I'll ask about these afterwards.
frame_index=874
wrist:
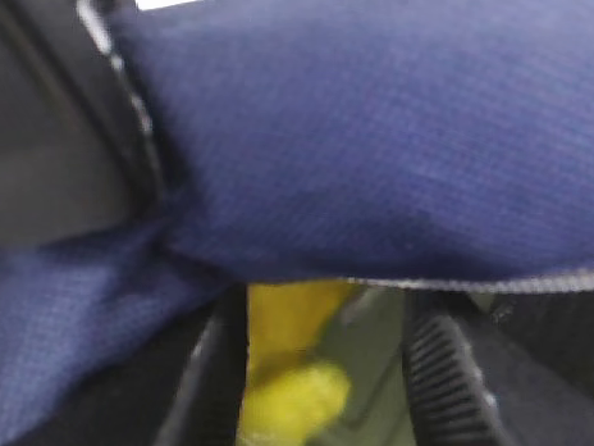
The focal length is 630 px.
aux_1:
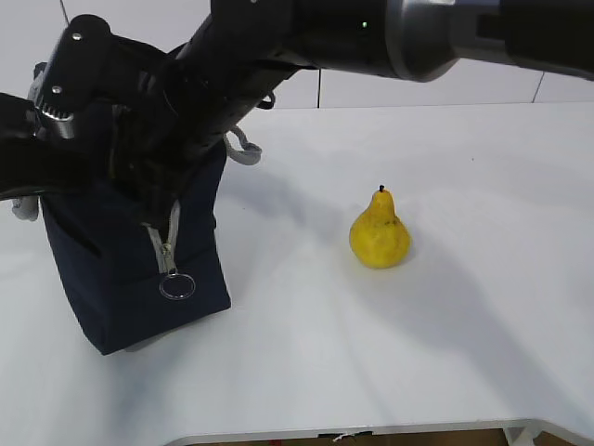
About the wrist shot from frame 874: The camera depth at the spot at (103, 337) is 85 millimeters.
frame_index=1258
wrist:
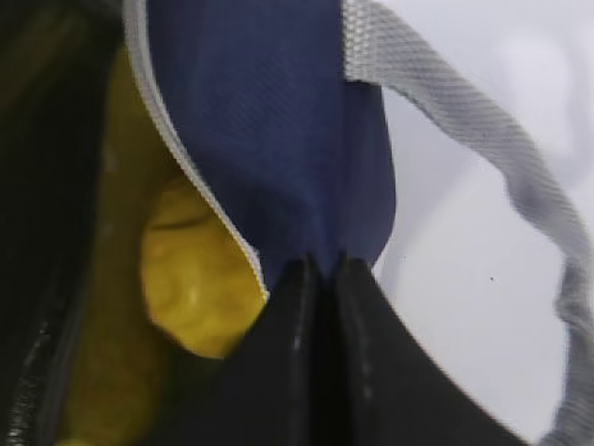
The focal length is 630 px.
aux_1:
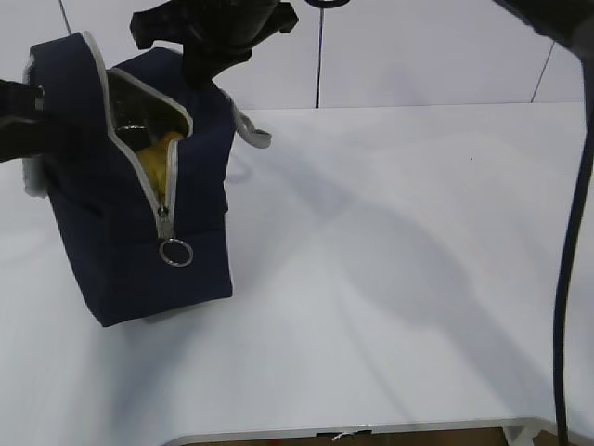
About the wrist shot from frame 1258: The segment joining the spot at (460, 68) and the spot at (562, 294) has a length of 137 millimeters.
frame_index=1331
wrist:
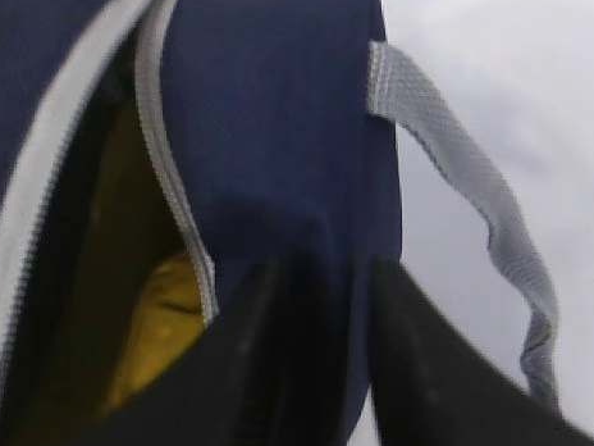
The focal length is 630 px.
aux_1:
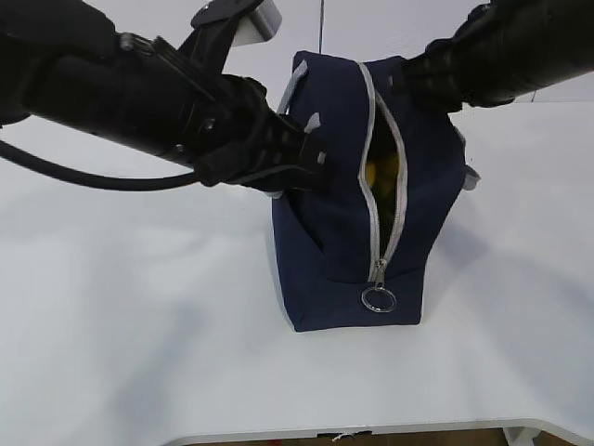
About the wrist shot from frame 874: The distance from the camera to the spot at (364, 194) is 77 millimeters.
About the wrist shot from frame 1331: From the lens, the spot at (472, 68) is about 407 millimeters away.
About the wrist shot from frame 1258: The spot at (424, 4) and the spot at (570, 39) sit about 87 millimeters from each other.
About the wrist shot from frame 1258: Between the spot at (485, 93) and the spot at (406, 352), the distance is 296 millimeters.
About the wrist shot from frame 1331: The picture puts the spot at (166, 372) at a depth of 84 millimeters.
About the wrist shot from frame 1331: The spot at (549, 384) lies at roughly 325 millimeters from the camera.
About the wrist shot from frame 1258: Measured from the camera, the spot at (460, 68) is 357 millimeters away.
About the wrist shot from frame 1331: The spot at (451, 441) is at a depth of 74 millimeters.
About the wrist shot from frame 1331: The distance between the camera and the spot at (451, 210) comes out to 368 millimeters.
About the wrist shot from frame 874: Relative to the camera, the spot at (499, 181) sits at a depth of 74 millimeters.
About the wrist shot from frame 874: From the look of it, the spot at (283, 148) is 75 millimeters from the camera.
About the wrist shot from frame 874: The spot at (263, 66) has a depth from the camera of 72 millimeters.
